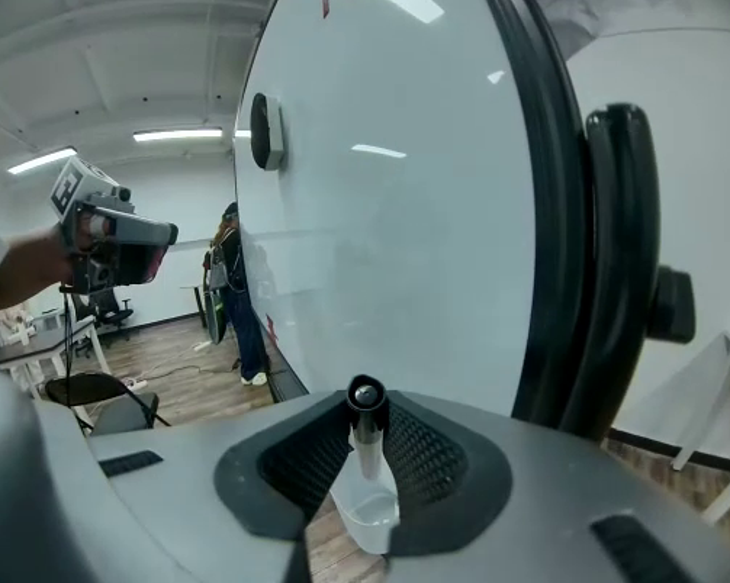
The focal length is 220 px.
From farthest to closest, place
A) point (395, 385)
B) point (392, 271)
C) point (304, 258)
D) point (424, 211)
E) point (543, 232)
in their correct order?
point (304, 258), point (395, 385), point (392, 271), point (424, 211), point (543, 232)

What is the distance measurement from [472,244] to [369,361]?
0.137 m

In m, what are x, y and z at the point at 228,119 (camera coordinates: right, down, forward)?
(-2.308, -2.910, 2.763)

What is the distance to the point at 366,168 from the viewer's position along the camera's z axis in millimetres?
142

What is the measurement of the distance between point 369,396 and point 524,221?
10.0 cm

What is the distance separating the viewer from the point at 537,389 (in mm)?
74

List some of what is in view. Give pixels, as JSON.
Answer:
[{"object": "marker", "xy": [363, 429]}]

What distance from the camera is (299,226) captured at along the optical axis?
10.52 inches

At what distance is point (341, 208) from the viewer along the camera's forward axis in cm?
17.8

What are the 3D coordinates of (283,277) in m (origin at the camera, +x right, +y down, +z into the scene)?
(-0.148, -0.025, 0.383)

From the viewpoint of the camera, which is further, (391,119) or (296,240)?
(296,240)

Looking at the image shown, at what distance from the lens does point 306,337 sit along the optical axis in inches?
13.21

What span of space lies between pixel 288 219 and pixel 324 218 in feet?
0.408

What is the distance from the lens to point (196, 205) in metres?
3.454

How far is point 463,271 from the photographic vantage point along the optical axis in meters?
0.099

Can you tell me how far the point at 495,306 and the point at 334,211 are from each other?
153 millimetres

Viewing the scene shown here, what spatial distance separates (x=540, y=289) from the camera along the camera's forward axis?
7.1 cm
